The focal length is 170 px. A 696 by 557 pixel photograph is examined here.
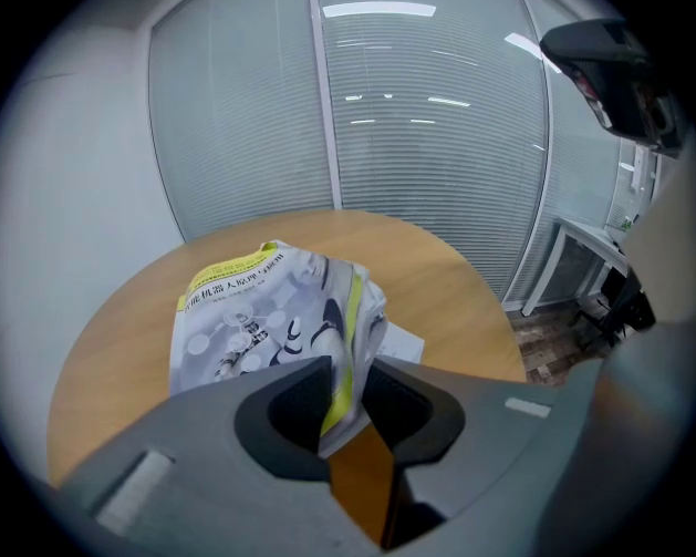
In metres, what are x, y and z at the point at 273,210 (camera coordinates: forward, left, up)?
(0.759, 0.370, 0.338)

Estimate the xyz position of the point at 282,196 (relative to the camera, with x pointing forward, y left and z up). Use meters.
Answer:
(0.719, 0.311, 0.392)

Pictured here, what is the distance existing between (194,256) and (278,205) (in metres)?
0.49

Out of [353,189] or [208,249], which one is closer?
[208,249]

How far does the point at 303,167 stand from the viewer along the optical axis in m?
0.64

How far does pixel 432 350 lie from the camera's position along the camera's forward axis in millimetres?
129

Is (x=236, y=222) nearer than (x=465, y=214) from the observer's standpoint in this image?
No

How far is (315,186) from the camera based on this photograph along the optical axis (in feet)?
2.26

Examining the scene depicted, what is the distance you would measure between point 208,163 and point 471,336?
1175 millimetres

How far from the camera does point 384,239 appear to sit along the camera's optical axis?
0.32 metres

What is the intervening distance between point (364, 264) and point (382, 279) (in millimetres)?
47

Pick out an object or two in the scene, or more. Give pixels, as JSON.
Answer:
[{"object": "white sheet", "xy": [400, 346]}]

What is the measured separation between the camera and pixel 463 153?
0.53 metres

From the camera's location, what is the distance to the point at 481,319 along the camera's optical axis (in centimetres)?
14.8

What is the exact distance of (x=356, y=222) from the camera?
1.416 feet

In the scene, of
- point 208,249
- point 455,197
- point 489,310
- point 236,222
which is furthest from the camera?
point 236,222

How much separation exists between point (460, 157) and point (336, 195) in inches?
22.74

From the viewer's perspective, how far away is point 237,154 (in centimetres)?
59.9
